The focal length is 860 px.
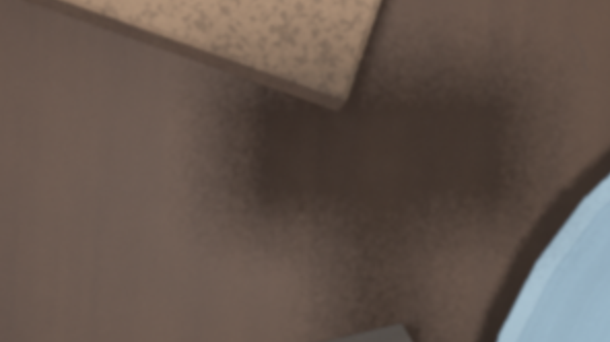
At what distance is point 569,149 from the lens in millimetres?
159

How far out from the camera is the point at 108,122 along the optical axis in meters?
0.16

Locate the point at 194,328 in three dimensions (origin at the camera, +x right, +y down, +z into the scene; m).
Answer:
(-0.020, 0.029, 0.159)

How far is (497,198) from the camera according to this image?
159 mm

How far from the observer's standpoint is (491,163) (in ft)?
0.52

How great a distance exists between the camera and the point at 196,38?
0.13 m

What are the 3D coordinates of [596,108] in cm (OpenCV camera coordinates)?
(5.5, -1.2, 15.9)

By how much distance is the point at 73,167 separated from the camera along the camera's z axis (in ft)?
0.52

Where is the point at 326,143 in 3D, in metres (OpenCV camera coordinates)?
(0.004, -0.005, 0.159)

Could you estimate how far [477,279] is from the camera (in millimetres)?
159

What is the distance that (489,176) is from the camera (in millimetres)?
159

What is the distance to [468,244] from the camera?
0.16 metres
